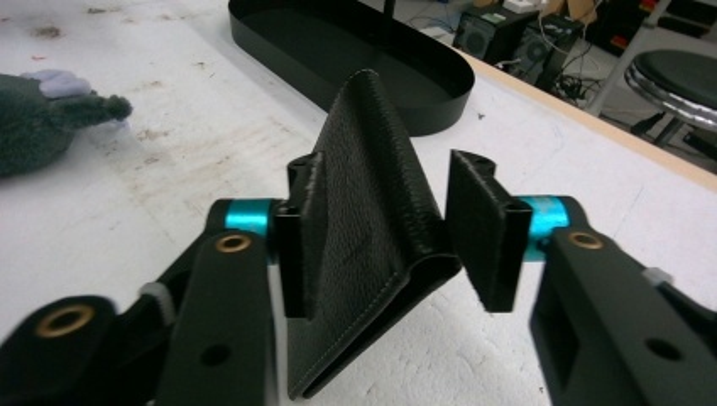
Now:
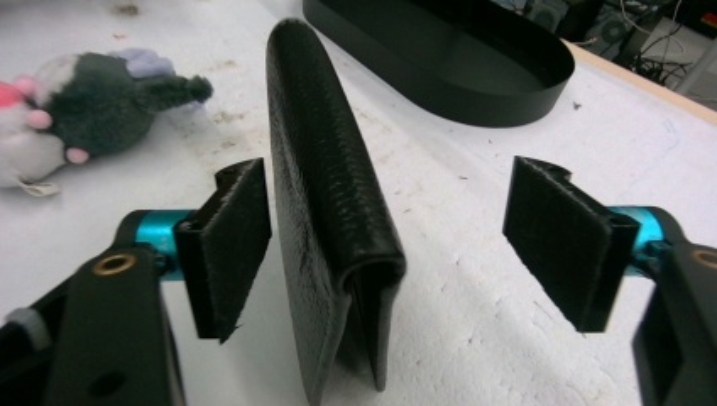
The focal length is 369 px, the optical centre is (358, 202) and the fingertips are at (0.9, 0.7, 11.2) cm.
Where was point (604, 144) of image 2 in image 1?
[502, 148]
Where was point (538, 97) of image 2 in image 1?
[446, 108]
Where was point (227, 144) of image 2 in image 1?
[150, 160]
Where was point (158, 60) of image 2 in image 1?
[74, 80]
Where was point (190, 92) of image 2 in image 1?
[107, 110]
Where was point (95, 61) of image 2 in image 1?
[4, 82]
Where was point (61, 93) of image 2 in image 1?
out of view
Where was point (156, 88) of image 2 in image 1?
[71, 108]
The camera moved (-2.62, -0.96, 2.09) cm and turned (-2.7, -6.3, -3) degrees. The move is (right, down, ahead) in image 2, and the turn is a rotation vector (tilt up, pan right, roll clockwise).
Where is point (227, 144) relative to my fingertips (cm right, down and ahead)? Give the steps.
Same point in image 1: (150, 160)
Lens distortion: small
Without the rotation = (150, 160) rotated by (2.7, 6.3, 3) degrees = (202, 136)
Disparity in x = 202 - 227 = -25 px
Pixels from centre = 202 - 358 = -156 px
Depth = (focal length · move right - pixels from centre · move ahead) / disparity = (369 · (-2.62) - (-156) · 2.09) / (-25) = (-966.78 - (-326.04)) / (-25) = -640.74 / (-25) = 25.6 cm
Right of the camera = (x - centre x) · depth / focal length = (227 - 358) · 25.6 / 369 = -9.1 cm
Down from the camera = (y - centre y) · depth / focal length = (144 - 202) · 25.6 / 369 = -4.0 cm
From the fingertips = (right, down, depth) - fingertips = (-9.1, -4.0, 25.6) - (0.9, 0.7, 11.2) = (-10.0, -4.7, 14.4) cm
Is that point where the fingertips would close? no
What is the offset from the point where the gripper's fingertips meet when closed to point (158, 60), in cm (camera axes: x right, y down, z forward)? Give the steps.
Same point in image 1: (74, 80)
Lens distortion: small
Without the rotation = (74, 80) rotated by (2.7, 6.3, 3) degrees = (136, 57)
Disparity in x = 136 - 158 = -22 px
Pixels from centre = 136 - 358 = -222 px
Depth = (focal length · move right - pixels from centre · move ahead) / disparity = (369 · (-2.62) - (-222) · 2.09) / (-22) = (-966.78 - (-463.98)) / (-22) = -502.8 / (-22) = 22.9 cm
Right of the camera = (x - centre x) · depth / focal length = (158 - 358) · 22.9 / 369 = -12.4 cm
Down from the camera = (y - centre y) · depth / focal length = (60 - 202) · 22.9 / 369 = -8.8 cm
From the fingertips = (right, down, depth) - fingertips = (-12.4, -8.8, 22.9) - (0.9, 0.7, 11.2) = (-13.3, -9.5, 11.7) cm
Is that point where the fingertips would close? no
